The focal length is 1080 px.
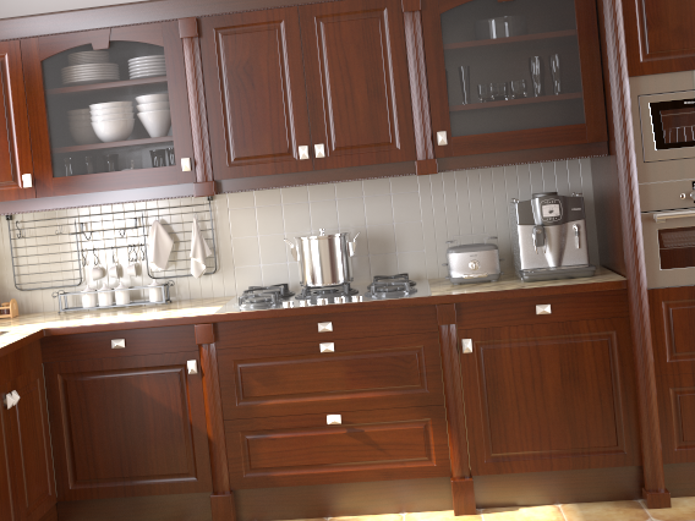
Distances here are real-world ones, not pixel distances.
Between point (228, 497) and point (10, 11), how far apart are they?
2282 millimetres

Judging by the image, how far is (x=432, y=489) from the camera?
4.11m

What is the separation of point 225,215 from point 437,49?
1.18 meters

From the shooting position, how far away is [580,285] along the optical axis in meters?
3.95

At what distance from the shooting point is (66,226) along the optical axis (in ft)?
15.3

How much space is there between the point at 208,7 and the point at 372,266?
1.28 metres

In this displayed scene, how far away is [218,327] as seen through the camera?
4072 mm

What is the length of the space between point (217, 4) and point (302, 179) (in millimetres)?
751

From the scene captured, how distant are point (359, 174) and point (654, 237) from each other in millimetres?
1089

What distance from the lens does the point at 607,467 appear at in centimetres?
407

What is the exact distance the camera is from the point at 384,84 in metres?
4.08

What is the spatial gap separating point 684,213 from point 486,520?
1301 millimetres

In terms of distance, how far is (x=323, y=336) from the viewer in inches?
160

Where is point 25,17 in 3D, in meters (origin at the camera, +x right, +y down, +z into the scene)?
(-1.27, -0.96, 4.14)

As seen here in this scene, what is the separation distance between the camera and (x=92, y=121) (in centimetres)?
415

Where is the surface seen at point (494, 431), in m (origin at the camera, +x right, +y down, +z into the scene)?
(0.54, 0.62, 4.05)

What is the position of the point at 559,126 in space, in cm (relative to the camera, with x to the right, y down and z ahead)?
(78, -50, 406)

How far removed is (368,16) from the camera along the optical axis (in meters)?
4.07
